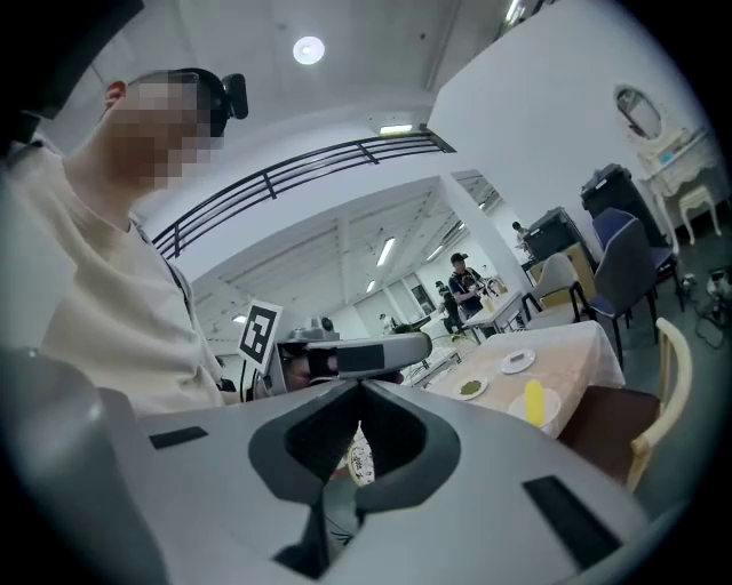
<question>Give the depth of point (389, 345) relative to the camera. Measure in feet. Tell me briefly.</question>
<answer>Close to 0.4ft.</answer>
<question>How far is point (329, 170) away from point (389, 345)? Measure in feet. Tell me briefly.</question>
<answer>Somewhere around 8.9ft.</answer>
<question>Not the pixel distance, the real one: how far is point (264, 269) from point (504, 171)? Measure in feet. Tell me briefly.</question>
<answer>Around 12.9ft.</answer>
